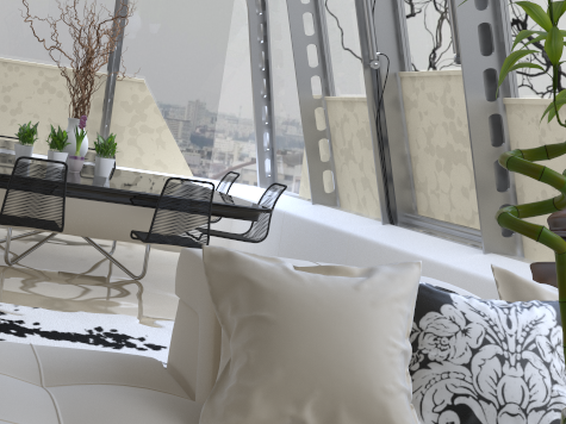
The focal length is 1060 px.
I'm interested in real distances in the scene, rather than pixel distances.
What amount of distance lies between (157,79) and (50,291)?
4.71 m

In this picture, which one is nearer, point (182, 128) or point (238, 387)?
point (238, 387)

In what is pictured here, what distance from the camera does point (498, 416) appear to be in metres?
2.82

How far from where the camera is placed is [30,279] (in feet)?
24.8

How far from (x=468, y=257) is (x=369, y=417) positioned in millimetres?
4479

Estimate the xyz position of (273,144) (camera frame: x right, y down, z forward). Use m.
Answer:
(-0.11, -0.74, 11.68)

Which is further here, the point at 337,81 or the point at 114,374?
the point at 337,81

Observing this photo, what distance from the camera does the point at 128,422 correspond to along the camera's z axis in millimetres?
2687

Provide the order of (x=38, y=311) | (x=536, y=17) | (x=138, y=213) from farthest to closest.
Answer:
1. (x=138, y=213)
2. (x=38, y=311)
3. (x=536, y=17)

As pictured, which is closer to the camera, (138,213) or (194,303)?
(194,303)

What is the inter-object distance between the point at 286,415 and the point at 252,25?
8767 millimetres

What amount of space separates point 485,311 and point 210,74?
877 centimetres

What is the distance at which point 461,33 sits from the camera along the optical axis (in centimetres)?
687

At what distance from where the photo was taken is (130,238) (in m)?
8.05

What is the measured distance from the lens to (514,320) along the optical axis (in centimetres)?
296

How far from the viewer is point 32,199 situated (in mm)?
6757

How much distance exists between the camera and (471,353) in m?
2.88

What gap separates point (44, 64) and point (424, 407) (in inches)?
360

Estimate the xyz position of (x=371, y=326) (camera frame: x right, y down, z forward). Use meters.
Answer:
(0.22, 0.29, 2.77)

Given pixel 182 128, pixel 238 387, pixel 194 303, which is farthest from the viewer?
pixel 182 128

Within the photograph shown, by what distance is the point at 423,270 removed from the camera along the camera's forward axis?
7.28m

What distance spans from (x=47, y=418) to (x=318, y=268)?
32.9 inches

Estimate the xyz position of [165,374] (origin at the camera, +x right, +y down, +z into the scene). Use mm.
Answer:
(-363, 497, 3275)
